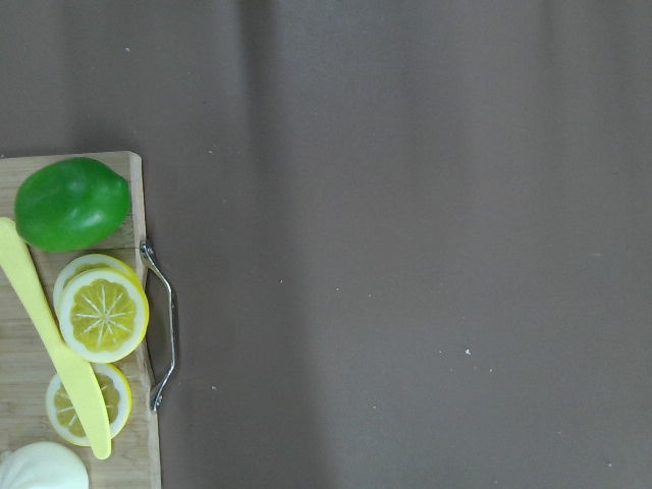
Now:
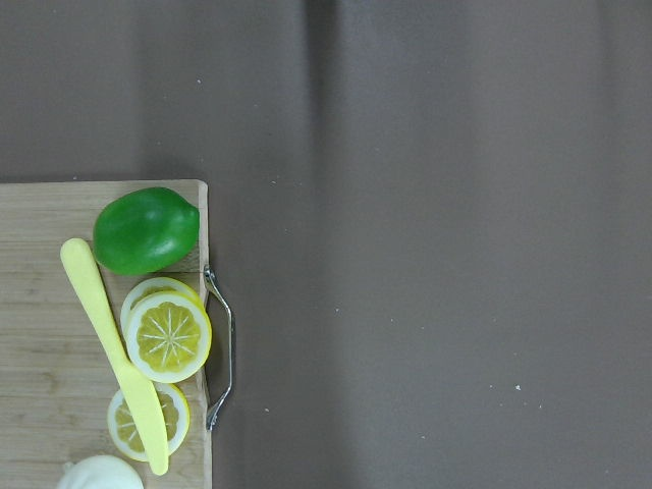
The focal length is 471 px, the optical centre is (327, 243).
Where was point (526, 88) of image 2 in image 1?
[465, 45]
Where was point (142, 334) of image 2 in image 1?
[75, 314]
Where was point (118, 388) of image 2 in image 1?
[55, 372]
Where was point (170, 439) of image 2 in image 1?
[112, 422]
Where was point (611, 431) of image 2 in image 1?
[562, 391]
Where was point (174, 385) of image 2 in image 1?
[113, 365]
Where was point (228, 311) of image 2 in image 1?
[168, 287]
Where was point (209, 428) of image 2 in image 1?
[153, 408]
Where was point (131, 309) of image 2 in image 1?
[64, 288]
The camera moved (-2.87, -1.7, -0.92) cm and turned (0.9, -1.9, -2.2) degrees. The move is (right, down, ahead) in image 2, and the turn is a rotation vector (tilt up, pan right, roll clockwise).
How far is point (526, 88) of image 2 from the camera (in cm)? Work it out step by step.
In image 1: (465, 45)
Lens distortion: small
With the camera's turn undone = (465, 45) rotated by (-0.9, 1.9, 2.2) degrees = (489, 57)
Disparity in x = 489 - 526 = -37 px
Pixels from centre = 489 - 327 = 162 px
Depth = (focal length · move right - pixels from centre · move ahead) / disparity = (471 · (-2.87) - 162 · (-0.92)) / (-37) = (-1351.77 - (-149.04)) / (-37) = -1202.73 / (-37) = 32.5 cm
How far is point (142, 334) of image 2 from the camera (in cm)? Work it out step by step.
In image 1: (75, 314)
Lens distortion: small
With the camera's turn undone = (75, 314) rotated by (-0.9, 1.9, 2.2) degrees = (92, 311)
Disparity in x = 92 - 142 = -50 px
Pixels from centre = 92 - 327 = -235 px
Depth = (focal length · move right - pixels from centre · move ahead) / disparity = (471 · (-2.87) - (-235) · (-0.92)) / (-50) = (-1351.77 - 216.2) / (-50) = -1567.97 / (-50) = 31.4 cm
